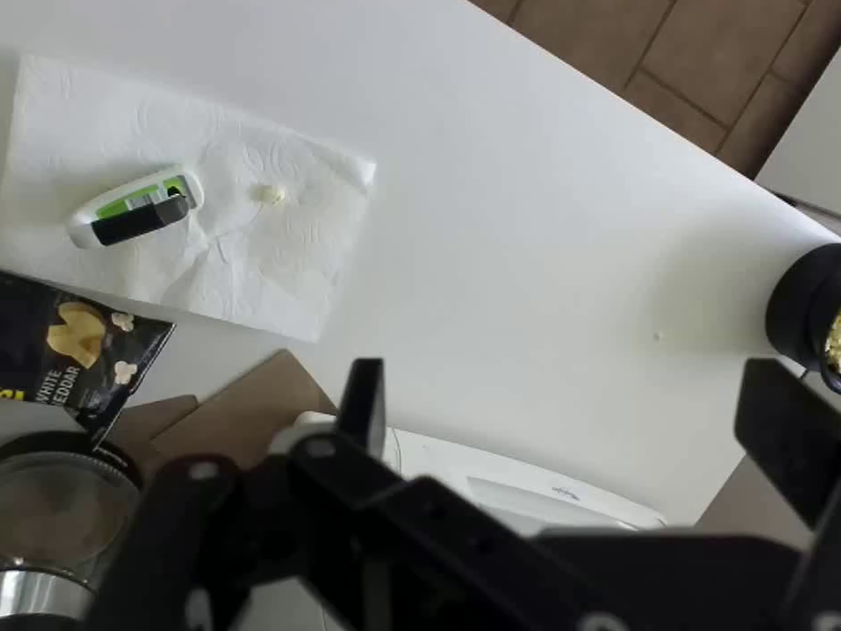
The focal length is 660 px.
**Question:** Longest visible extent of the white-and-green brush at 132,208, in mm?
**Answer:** 103 millimetres

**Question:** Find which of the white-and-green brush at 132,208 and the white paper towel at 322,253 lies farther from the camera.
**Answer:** the white paper towel

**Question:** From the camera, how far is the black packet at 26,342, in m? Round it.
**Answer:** 0.53 metres

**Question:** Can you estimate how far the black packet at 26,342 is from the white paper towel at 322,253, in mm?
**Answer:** 250 millimetres

